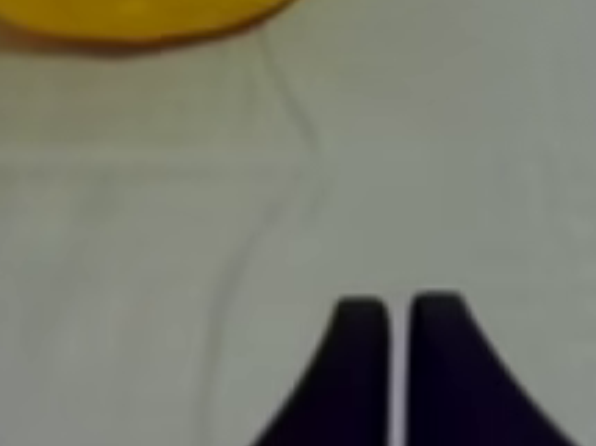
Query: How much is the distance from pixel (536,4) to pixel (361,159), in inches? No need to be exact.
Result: 4
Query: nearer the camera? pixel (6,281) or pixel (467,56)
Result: pixel (6,281)
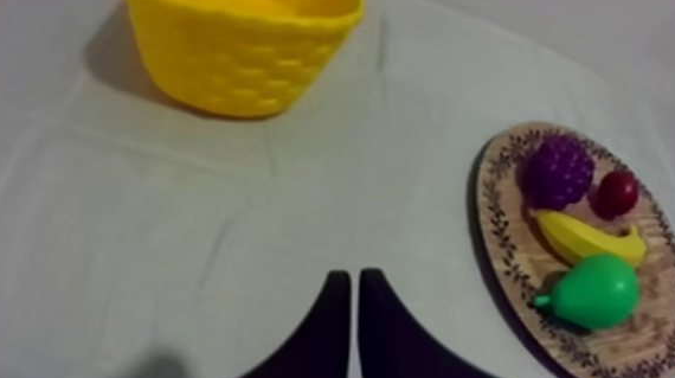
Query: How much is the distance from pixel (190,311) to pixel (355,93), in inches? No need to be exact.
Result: 11
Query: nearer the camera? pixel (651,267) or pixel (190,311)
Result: pixel (190,311)
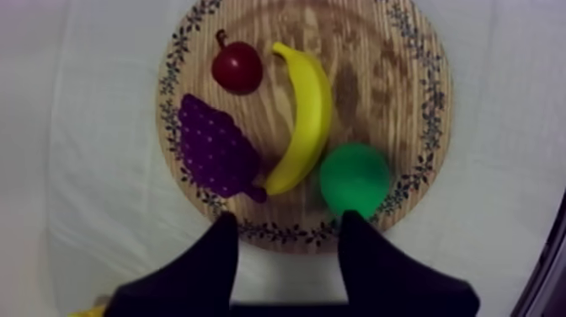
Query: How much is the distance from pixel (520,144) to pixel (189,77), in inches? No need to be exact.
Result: 15
